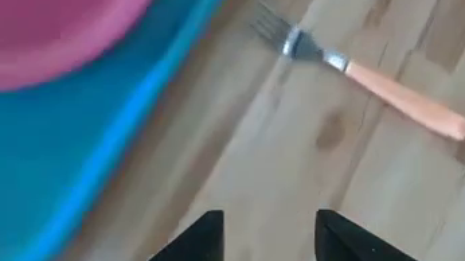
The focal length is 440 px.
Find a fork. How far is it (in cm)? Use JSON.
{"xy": [290, 39], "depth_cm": 34.5}
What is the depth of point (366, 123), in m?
0.349
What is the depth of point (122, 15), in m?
0.293
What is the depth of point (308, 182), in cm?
33.6
